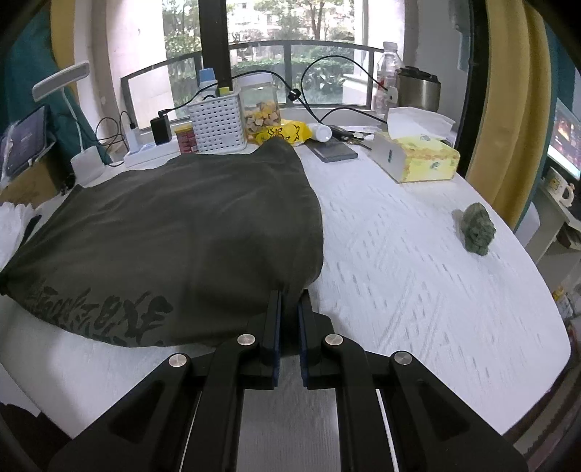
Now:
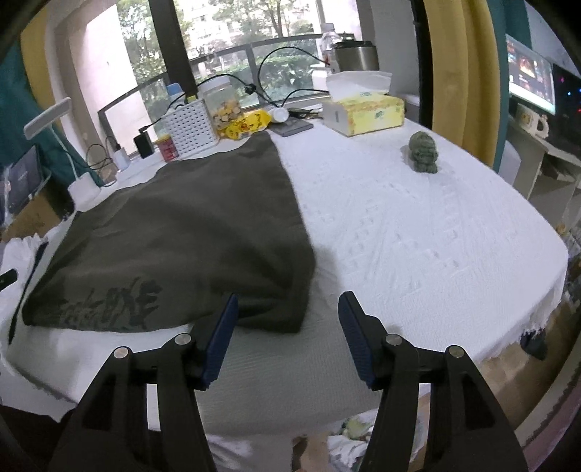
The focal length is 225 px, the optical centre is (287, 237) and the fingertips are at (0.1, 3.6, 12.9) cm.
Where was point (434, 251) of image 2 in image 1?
[473, 359]
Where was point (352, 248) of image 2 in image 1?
[401, 346]
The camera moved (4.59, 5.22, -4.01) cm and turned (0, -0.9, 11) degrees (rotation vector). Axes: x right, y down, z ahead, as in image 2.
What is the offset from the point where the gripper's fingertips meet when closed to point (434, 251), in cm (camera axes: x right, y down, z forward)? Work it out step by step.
Same point in image 1: (473, 359)
Lens distortion: too large to triangulate
Depth by eye ≈ 14.4 cm
Right of the camera ≈ 11.2 cm
Down from the camera ≈ 1.1 cm
From the fingertips = (right, down, depth) − fingertips = (11.2, 1.1, 14.4) − (0.1, 3.6, 12.9) = (11.1, -2.5, 1.5) cm
If I closed now, would that point be between the fingertips? no
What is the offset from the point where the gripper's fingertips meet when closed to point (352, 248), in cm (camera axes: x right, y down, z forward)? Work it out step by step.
Same point in image 1: (401, 346)
Lens distortion: too large to triangulate
Depth by eye ≈ 16.7 cm
Right of the camera ≈ 5.0 cm
Down from the camera ≈ 0.9 cm
From the fingertips = (right, down, depth) − fingertips = (5.0, 0.9, 16.7) − (0.1, 3.6, 12.9) = (4.9, -2.7, 3.8) cm
If I closed now, would that point be between the fingertips? no
